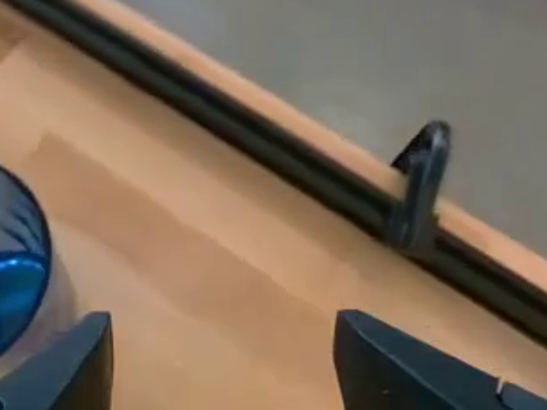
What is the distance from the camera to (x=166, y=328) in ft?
1.022

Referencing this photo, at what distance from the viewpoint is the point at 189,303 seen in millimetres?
318

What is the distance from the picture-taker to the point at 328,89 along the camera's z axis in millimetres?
1333

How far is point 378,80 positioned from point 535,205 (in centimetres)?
41.6

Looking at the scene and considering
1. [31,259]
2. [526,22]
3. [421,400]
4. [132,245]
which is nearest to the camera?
[421,400]

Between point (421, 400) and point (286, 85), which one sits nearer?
point (421, 400)

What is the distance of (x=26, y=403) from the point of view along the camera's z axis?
0.064m

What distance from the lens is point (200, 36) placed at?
1336 millimetres

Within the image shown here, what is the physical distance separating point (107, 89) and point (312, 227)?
0.150 meters

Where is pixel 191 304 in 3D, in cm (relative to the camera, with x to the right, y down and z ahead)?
(-4.5, 5.5, 31.8)

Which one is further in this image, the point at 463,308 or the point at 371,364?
the point at 463,308

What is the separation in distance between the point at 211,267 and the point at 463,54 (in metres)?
1.228

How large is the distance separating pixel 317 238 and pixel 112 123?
139 millimetres

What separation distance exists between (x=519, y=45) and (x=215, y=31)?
0.684 m

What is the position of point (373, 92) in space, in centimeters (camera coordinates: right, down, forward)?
(21.0, -24.2, 134.3)

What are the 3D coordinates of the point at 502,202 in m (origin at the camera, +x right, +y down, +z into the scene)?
(0.463, -0.003, 1.290)

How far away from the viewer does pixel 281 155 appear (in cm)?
34.0

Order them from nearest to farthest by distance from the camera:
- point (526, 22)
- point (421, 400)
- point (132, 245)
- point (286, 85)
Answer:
point (421, 400), point (132, 245), point (286, 85), point (526, 22)

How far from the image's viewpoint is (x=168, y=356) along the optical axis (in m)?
0.307

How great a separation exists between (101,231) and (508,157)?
116.9 centimetres

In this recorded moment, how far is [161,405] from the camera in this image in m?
0.298

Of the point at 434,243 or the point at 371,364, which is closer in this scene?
the point at 371,364

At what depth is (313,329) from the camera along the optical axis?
32.3 centimetres
